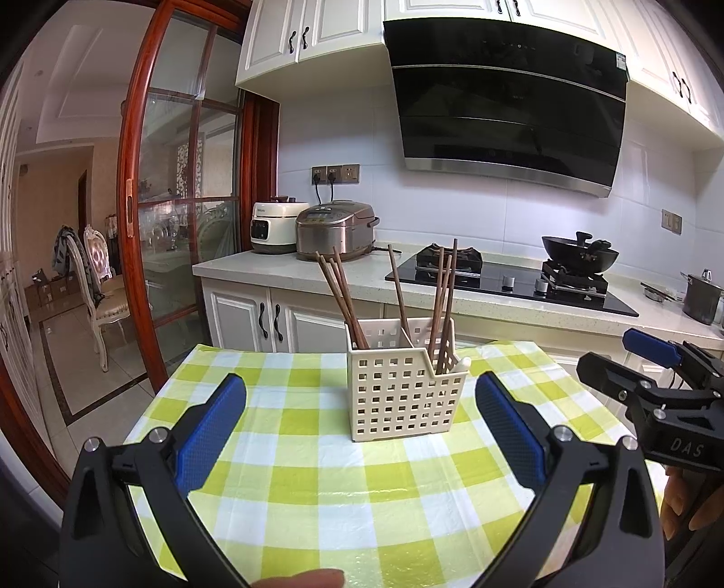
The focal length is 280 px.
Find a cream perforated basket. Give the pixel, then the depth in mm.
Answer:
(403, 389), 313 mm

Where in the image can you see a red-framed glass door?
(181, 226)

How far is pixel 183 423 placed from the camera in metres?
0.075

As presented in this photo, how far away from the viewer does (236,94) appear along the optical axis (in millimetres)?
1089

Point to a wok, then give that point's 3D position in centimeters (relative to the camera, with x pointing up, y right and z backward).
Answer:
(579, 253), at (13.2, 65.5, -64.0)

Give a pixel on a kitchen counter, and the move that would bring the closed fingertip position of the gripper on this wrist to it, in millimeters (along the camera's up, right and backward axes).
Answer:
[281, 272], offset (117, -252, -727)

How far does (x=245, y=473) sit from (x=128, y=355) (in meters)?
2.271

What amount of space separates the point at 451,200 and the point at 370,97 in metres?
0.631

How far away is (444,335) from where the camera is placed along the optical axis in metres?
0.373

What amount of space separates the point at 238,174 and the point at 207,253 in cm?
44.8

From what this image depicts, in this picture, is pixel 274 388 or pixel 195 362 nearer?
pixel 274 388

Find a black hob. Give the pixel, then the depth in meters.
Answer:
(512, 285), 0.673 meters

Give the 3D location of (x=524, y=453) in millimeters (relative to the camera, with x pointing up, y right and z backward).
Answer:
(-51, 53, -69)

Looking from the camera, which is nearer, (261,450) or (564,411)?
(261,450)

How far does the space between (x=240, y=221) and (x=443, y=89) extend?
3.823ft

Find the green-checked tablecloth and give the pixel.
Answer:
[317, 480]

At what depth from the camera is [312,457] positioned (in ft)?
1.013

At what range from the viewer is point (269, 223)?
1.082 metres

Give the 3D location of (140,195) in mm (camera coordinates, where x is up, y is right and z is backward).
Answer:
(404, -865, -788)

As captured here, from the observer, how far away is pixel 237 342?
39.94 inches

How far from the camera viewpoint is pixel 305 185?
133.8cm

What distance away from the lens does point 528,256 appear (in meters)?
1.046

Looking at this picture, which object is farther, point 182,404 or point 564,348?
point 564,348
